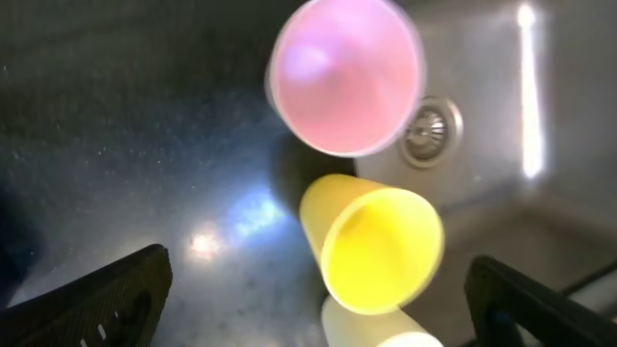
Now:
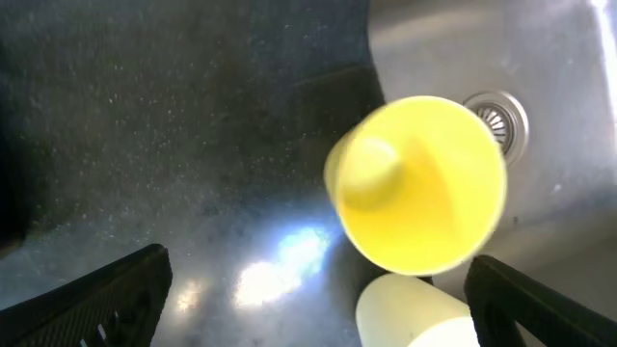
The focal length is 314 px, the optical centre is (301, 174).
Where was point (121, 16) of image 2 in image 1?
[108, 65]
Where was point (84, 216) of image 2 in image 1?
[82, 257]
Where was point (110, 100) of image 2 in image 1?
[101, 149]
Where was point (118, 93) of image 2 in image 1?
[109, 142]
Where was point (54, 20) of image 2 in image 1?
[35, 69]
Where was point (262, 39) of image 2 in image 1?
[249, 87]
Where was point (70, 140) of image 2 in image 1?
[63, 188]
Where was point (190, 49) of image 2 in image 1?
[180, 98]
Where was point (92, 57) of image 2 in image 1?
[79, 106]
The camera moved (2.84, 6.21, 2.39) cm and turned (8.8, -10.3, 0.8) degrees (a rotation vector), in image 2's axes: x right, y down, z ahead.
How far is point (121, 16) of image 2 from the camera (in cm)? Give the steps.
Same point in image 1: (108, 65)
Lens distortion: small
Corrected for the turn = (108, 65) rotated by (-8.8, 10.3, -0.8) degrees = (183, 126)
Disparity in y = 126 - 16 = 110 px
Pixels from centre = 126 - 174 = -48 px
Depth = (focal length · move down - pixels from centre · move ahead) / disparity = (314 · 6.21 - (-48) · 2.39) / 110 = (1949.94 - (-114.72)) / 110 = 2064.66 / 110 = 18.8 cm
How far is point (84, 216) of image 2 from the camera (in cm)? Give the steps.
Same point in image 1: (82, 257)
Lens distortion: small
Corrected for the turn = (82, 257) rotated by (-8.8, 10.3, -0.8) degrees = (150, 302)
Disparity in y = 302 - 216 = 86 px
Pixels from centre = 302 - 174 = 128 px
Depth = (focal length · move down - pixels from centre · move ahead) / disparity = (314 · 6.21 - 128 · 2.39) / 86 = (1949.94 - 305.92) / 86 = 1644.02 / 86 = 19.1 cm
